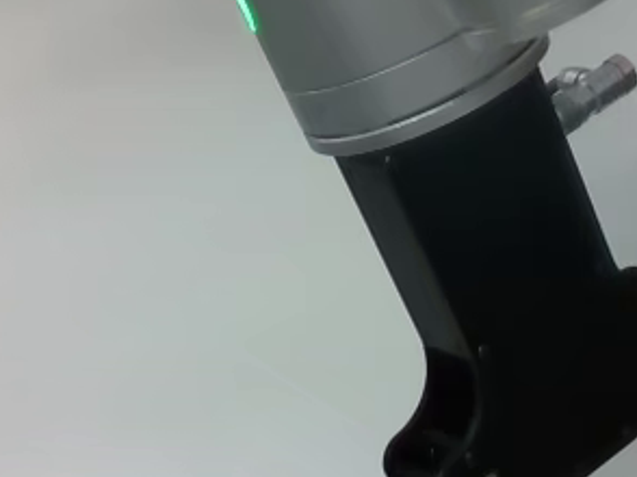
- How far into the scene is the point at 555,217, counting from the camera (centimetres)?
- 24.9 cm
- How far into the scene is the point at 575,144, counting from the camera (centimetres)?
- 50.1 cm
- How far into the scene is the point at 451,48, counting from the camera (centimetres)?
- 22.6 cm
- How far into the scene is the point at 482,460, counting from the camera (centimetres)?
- 26.2 cm
